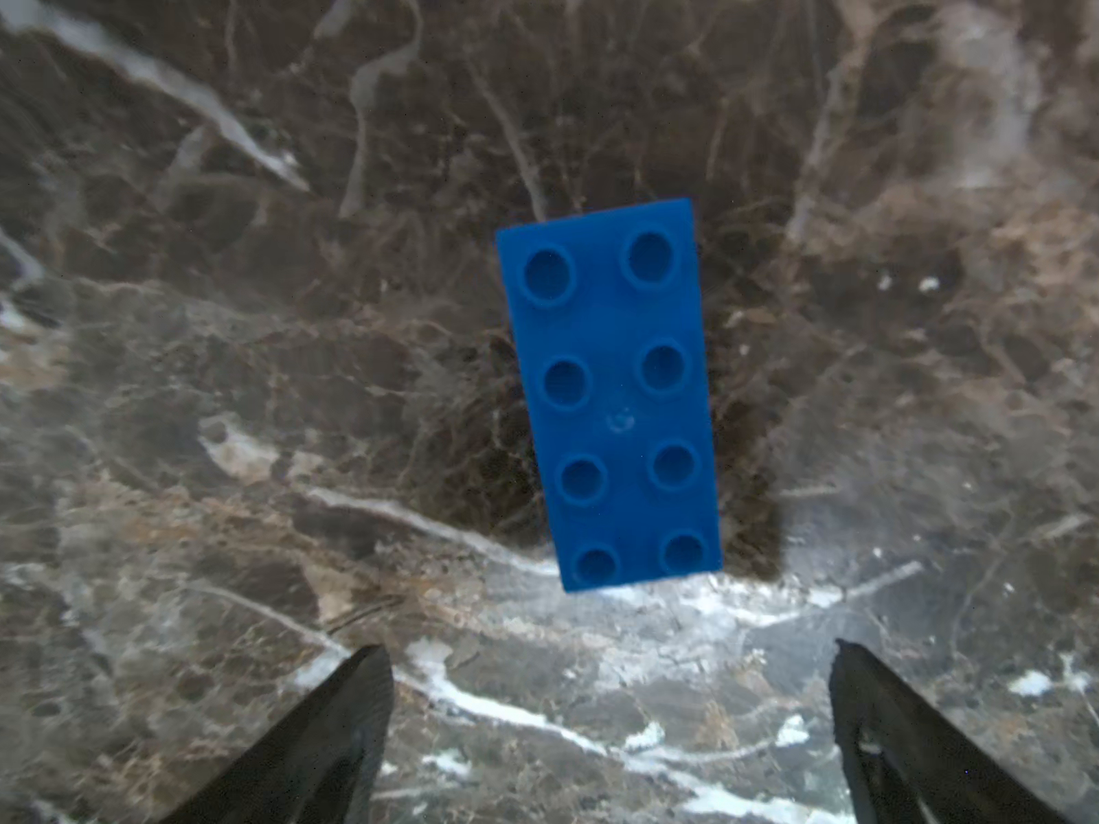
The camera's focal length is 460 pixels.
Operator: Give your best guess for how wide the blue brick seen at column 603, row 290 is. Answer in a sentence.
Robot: Side to side, the width of the blue brick seen at column 603, row 290 is about 32 mm.
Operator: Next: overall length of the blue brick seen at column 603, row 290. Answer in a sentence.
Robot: A ruler laid along the blue brick seen at column 603, row 290 would read about 63 mm.
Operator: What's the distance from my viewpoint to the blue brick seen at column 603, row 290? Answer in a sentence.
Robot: The distance from the camera to the blue brick seen at column 603, row 290 is 77 mm.
